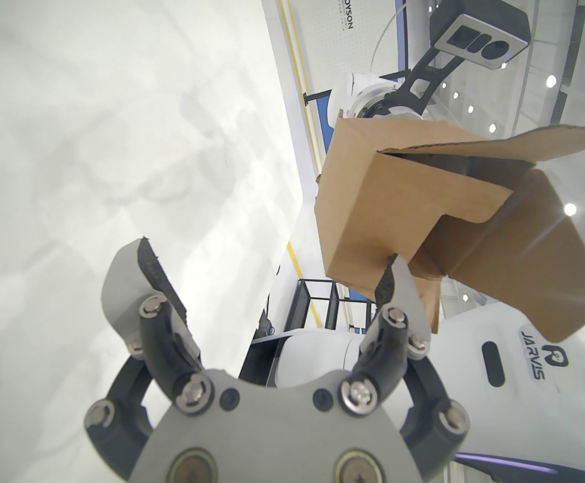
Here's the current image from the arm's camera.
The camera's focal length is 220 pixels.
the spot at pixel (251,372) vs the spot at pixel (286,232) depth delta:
94 mm
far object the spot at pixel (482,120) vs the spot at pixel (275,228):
the spot at pixel (482,120)
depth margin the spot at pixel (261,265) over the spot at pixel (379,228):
352 mm
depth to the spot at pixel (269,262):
508 mm
